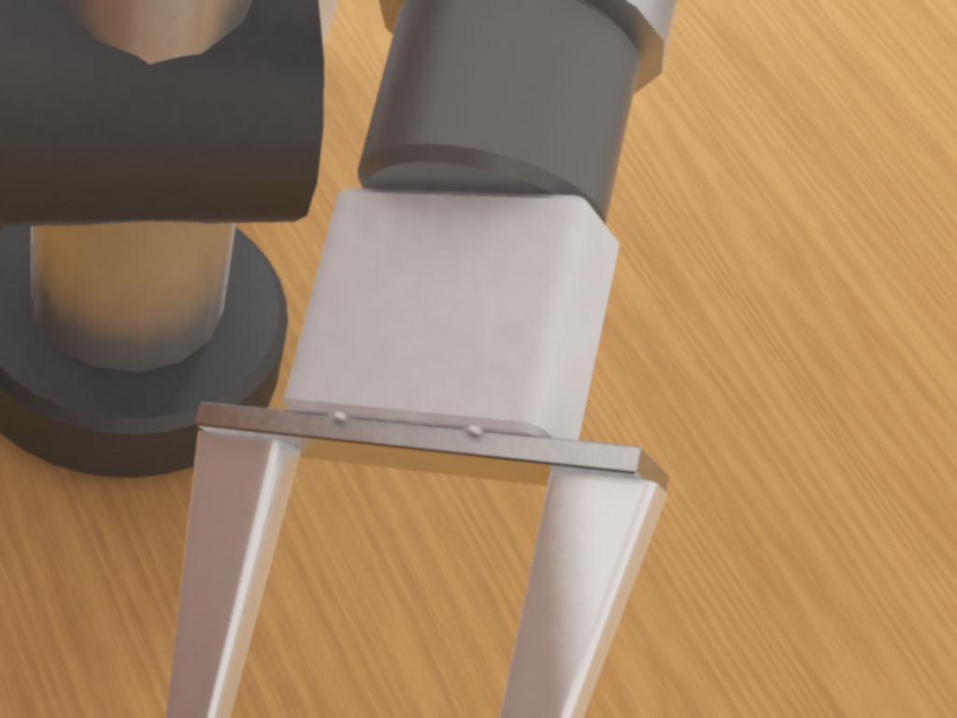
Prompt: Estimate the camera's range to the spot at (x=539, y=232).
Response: The spot at (x=539, y=232) sits about 370 millimetres away.

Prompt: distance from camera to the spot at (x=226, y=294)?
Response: Around 643 millimetres.

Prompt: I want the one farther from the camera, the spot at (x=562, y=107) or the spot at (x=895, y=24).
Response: The spot at (x=895, y=24) lies farther out.

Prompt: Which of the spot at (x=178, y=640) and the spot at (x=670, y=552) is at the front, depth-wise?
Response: The spot at (x=178, y=640) sits closer.

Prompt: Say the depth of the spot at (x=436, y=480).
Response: That's 652 millimetres.

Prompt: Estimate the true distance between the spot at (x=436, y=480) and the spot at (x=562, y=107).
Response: Estimated: 299 millimetres.

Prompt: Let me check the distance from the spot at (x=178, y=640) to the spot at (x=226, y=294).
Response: roughly 280 millimetres

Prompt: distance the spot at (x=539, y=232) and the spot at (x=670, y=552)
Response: Best guess: 309 millimetres.

